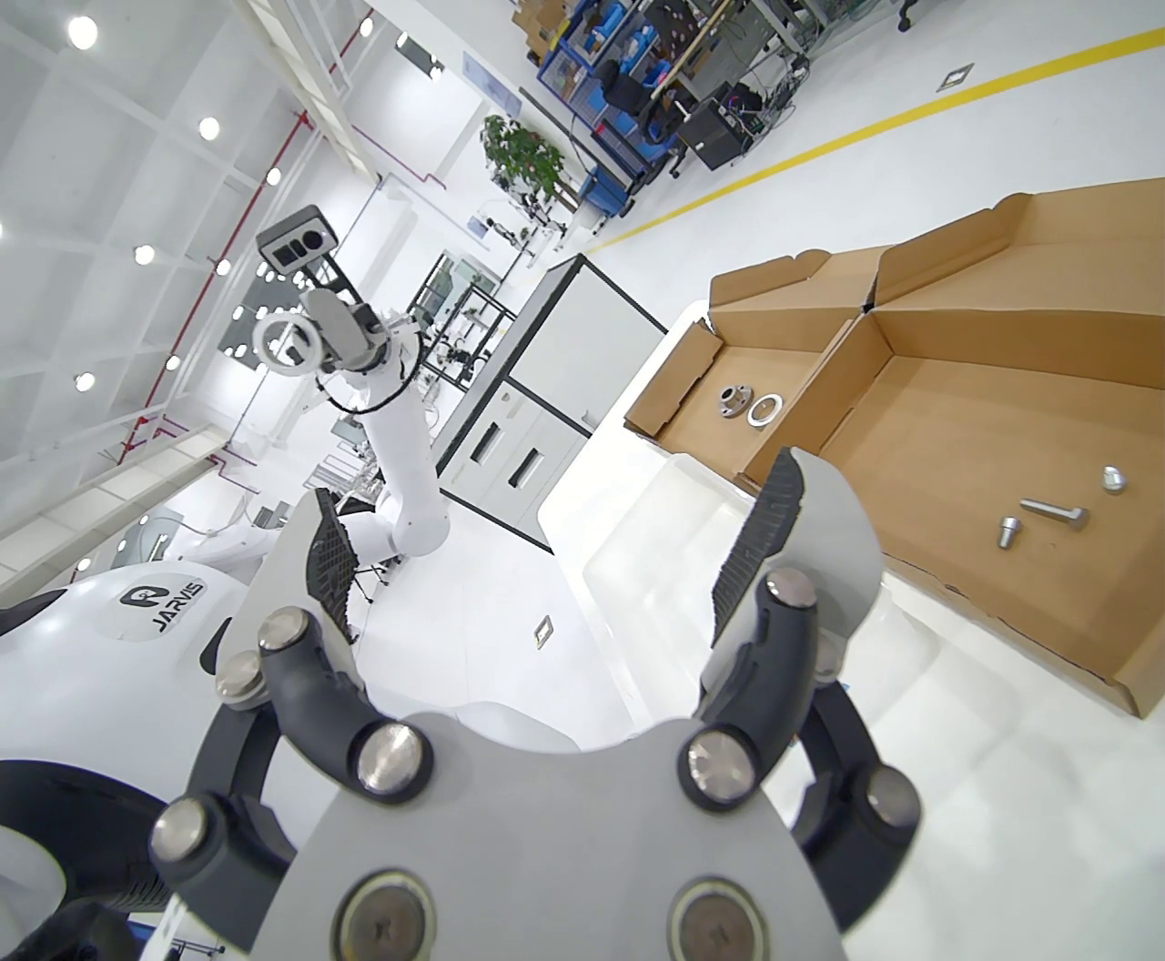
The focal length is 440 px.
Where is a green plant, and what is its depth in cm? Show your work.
Position in the image: (515, 148)
Edges: (482, 132), (559, 177)
Apparent span = sqrt((559 - 482)^2 + (177 - 132)^2) = 89 px
Real span: about 98.6 cm
Distance from the camera = focal length * real span / apparent span = 440 * 98.6 / 89 = 487.5 cm
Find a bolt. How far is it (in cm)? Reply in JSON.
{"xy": [179, 829], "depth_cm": 5.7}
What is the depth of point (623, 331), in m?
1.208
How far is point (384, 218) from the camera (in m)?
5.276
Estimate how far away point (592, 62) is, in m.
3.832
